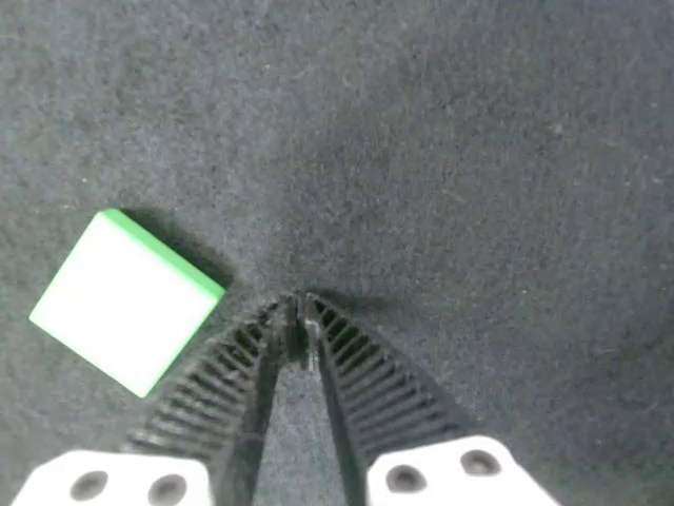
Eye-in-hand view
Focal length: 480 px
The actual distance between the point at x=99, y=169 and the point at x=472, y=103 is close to 9.2 centimeters.
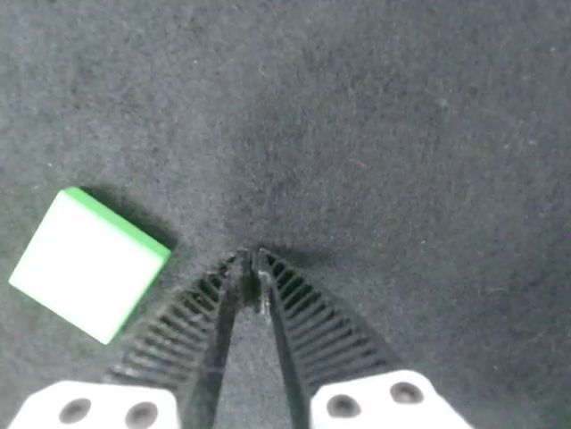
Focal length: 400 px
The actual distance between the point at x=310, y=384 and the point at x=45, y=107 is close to 10.6 centimeters.
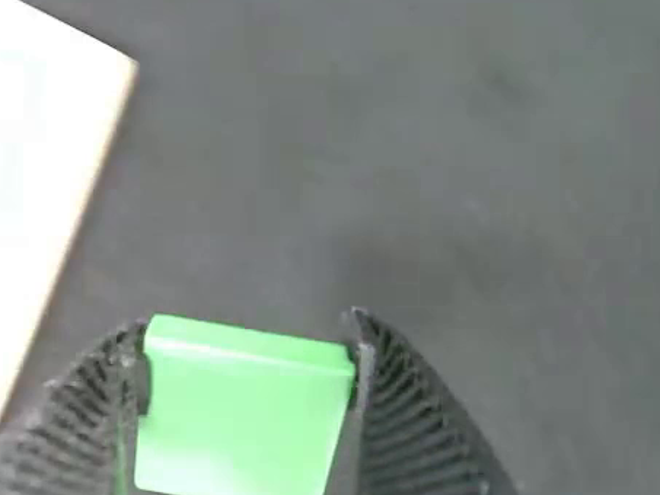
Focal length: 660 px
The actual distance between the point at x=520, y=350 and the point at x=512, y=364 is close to 0.5 centimeters.
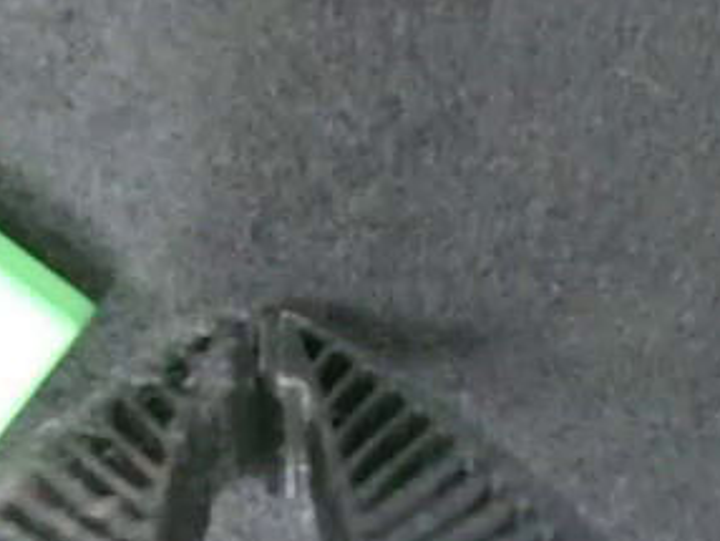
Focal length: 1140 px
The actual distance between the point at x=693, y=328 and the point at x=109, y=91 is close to 6.6 centimeters.
